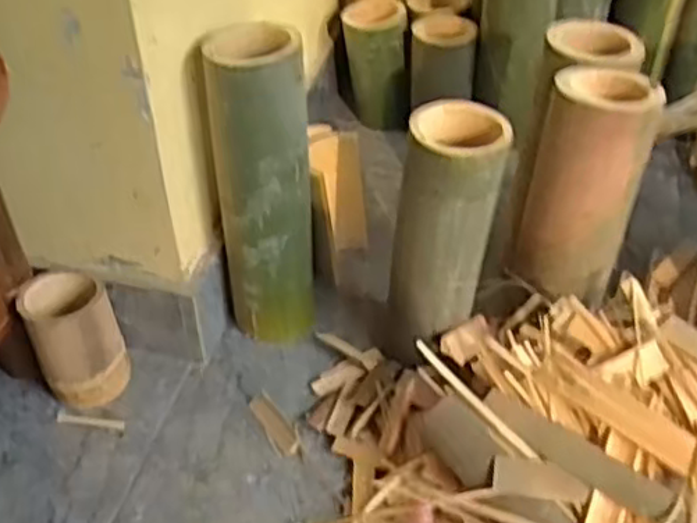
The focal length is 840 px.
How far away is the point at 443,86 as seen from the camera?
117.6 centimetres

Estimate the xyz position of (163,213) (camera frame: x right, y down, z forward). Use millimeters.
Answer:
(-177, -46, 785)

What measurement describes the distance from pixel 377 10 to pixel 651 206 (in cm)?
45.4

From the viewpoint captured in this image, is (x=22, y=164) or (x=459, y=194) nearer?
(x=459, y=194)

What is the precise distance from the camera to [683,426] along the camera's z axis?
720mm

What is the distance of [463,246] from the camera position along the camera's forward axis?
2.506 ft

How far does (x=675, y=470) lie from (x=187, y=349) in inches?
18.59

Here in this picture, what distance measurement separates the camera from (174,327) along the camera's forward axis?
2.826ft

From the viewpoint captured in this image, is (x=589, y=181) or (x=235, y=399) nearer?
(x=589, y=181)

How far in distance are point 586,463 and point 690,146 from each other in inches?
24.13

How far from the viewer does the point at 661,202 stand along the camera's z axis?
3.693ft

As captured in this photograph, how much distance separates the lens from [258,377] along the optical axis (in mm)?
886

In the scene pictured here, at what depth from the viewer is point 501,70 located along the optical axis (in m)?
1.124

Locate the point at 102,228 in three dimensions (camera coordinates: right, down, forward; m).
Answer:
(-0.249, -0.033, 0.827)

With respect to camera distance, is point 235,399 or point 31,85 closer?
point 31,85

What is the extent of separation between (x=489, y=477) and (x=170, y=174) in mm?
388

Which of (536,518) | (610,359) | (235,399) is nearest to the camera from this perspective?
(536,518)

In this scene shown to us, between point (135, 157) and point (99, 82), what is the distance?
0.077 metres

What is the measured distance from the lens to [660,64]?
113.3 centimetres

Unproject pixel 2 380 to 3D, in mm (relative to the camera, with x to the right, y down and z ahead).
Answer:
(-374, 129, 869)

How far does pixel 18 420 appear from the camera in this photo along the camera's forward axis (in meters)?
0.833

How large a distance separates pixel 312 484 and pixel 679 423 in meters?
0.320

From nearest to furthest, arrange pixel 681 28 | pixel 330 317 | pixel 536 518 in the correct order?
pixel 536 518 → pixel 330 317 → pixel 681 28
